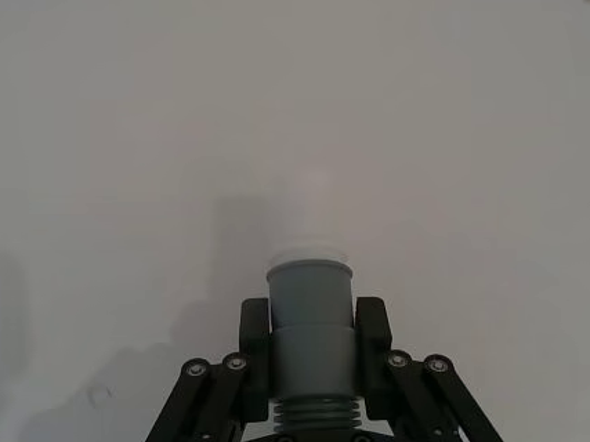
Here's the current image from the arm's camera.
<question>Estimate the camera's range to pixel (264, 399).</question>
<answer>Around 142 mm</answer>
<question>Estimate the camera's range to the pipe at (308, 339).</question>
<answer>Around 150 mm</answer>
<question>Estimate the camera's range to pixel (91, 187).</question>
<answer>Around 211 mm</answer>
<question>Estimate the camera's range to pixel (492, 380).</question>
<answer>Around 179 mm</answer>
